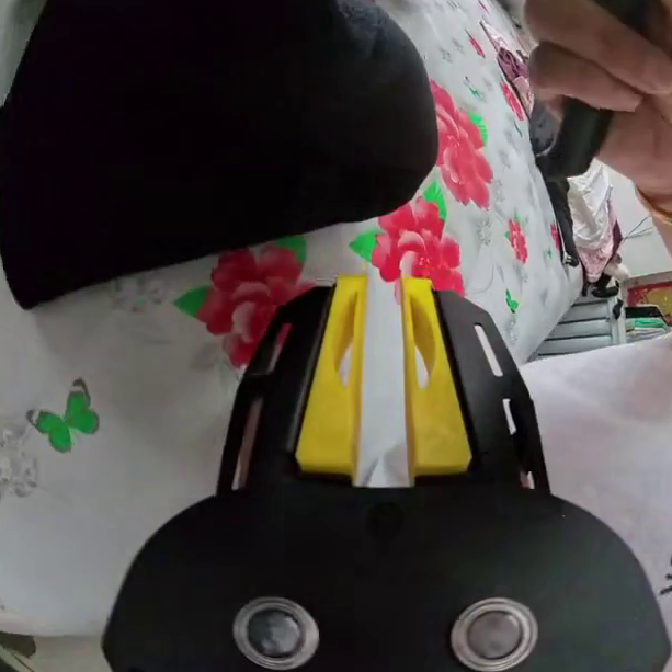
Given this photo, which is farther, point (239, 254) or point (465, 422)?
point (239, 254)

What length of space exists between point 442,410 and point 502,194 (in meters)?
0.524

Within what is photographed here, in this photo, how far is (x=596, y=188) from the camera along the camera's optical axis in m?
0.698

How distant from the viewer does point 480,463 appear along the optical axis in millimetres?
62

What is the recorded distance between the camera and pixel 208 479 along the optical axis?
0.554ft

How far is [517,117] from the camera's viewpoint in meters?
0.602

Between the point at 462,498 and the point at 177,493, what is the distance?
16.7cm

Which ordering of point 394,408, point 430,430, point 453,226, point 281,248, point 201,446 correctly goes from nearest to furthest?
point 430,430, point 201,446, point 281,248, point 394,408, point 453,226

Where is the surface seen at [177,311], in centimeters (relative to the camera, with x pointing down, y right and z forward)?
(-1.1, -9.2, 16.8)

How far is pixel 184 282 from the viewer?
17.1cm

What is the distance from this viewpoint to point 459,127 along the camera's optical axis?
37.9 centimetres

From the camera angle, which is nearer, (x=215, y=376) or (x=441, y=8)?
(x=215, y=376)

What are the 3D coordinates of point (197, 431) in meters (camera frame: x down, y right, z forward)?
(0.056, -0.080, 0.170)

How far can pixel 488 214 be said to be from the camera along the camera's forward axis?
40.0 cm

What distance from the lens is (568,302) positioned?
2.179ft

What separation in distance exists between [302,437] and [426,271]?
265 mm

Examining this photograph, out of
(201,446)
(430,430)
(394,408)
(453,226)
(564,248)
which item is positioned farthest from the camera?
(564,248)

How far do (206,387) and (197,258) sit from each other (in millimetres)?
75

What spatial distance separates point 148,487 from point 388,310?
219 mm

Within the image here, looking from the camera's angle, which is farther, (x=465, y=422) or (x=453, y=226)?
(x=453, y=226)

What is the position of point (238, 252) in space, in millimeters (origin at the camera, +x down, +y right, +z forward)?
(-51, -64, 191)

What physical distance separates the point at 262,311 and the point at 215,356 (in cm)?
4.2

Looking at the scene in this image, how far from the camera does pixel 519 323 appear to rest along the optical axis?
1.419 feet
